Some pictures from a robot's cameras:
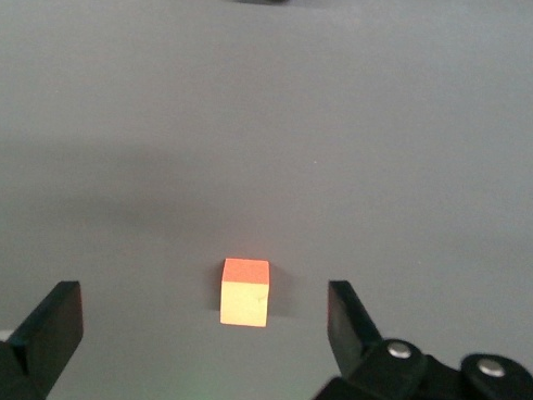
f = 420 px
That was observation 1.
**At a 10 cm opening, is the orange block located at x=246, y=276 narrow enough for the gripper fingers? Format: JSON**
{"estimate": true}

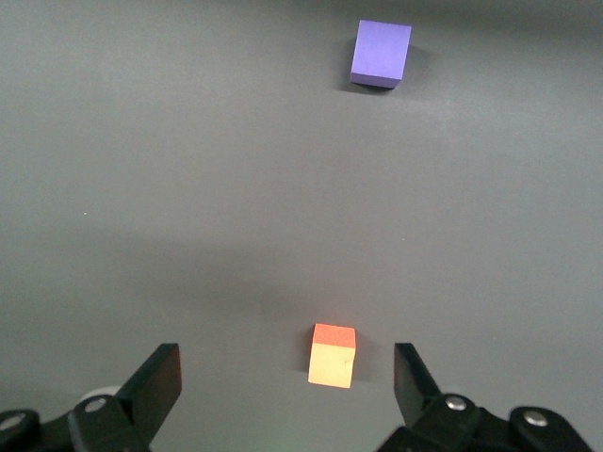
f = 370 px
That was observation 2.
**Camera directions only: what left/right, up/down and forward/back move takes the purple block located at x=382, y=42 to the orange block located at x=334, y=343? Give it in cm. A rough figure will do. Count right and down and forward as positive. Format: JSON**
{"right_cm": -5, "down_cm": 38, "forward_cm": 8}

